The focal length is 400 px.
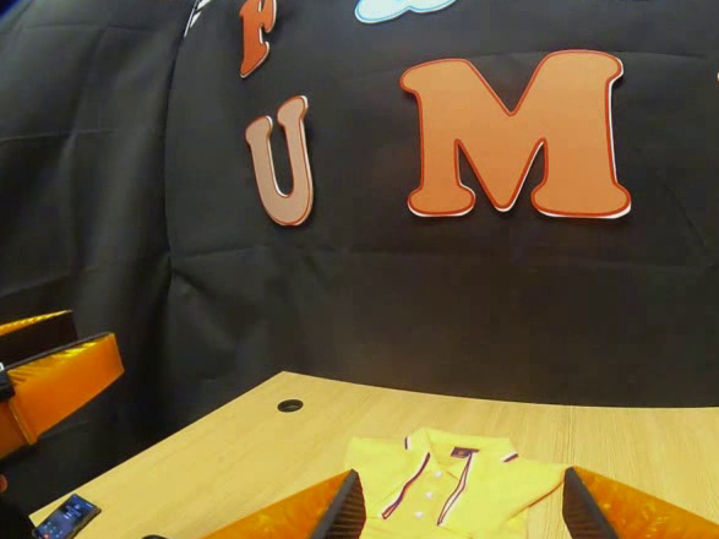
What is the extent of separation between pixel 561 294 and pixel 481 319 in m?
0.146

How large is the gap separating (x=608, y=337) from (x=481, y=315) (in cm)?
22.0

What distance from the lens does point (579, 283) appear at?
21.25 inches

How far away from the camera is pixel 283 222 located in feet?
2.648

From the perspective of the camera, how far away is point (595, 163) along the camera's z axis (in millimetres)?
477

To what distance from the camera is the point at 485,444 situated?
1.667 ft

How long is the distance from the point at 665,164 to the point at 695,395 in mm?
456

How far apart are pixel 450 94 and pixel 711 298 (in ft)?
1.820

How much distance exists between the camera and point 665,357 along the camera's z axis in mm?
487

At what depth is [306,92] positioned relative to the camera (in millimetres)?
713

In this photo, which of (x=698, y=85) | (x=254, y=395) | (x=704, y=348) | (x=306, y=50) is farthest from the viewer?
(x=254, y=395)

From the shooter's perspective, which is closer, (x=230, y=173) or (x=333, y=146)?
(x=333, y=146)

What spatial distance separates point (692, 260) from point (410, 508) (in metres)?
0.562

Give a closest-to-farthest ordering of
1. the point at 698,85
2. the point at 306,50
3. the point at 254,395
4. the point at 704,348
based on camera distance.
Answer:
the point at 698,85
the point at 704,348
the point at 306,50
the point at 254,395

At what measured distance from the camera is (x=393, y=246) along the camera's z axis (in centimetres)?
69.3

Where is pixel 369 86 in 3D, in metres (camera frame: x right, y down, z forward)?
(-0.001, -0.372, 0.642)

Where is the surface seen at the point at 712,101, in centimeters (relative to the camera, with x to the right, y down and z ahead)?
(48.2, -31.0, 35.2)

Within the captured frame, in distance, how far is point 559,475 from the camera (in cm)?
39.1

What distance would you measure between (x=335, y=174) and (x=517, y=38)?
418mm

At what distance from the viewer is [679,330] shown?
0.466 metres

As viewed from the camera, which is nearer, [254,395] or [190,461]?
[190,461]

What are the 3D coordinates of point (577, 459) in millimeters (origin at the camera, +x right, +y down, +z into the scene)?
(291, 301, 427)

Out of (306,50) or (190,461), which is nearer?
(190,461)
